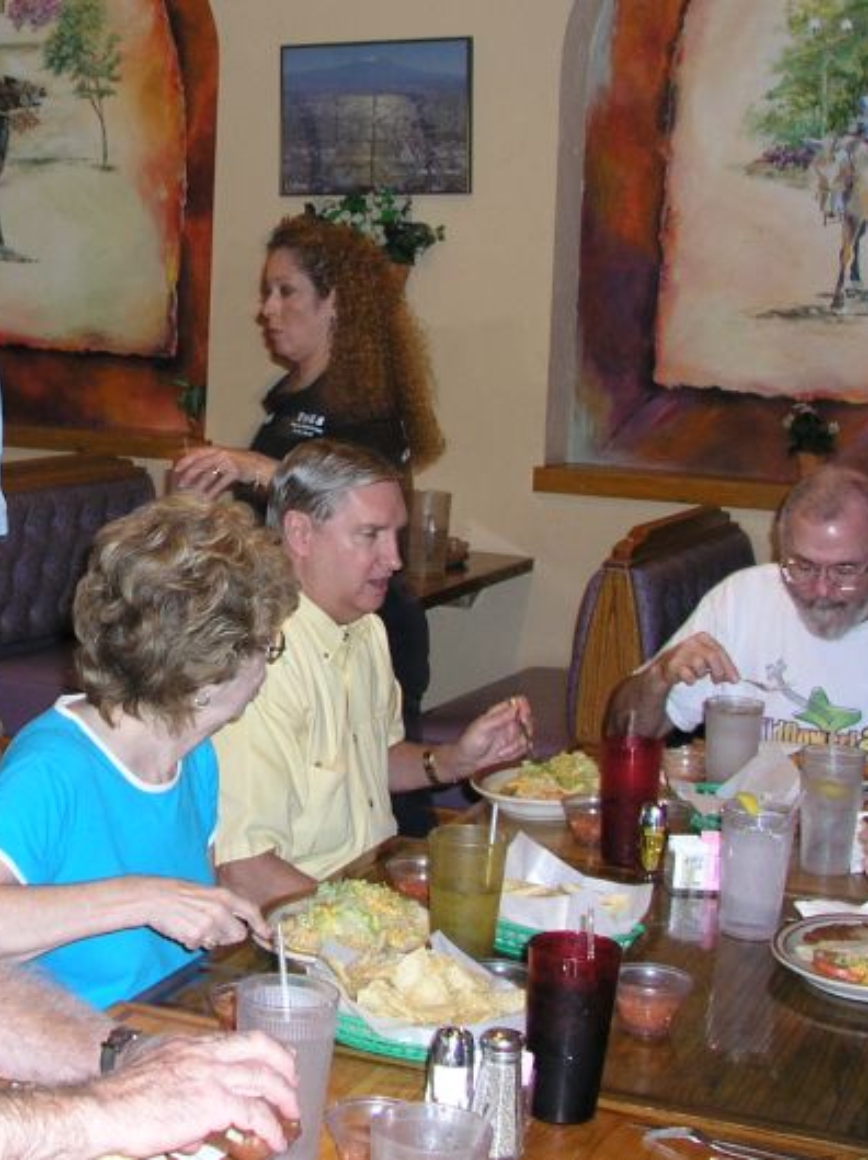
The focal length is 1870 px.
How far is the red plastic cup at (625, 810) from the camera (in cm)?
284.6
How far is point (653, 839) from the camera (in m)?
2.779
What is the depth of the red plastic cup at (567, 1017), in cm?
192.2
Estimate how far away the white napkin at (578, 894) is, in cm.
253.7
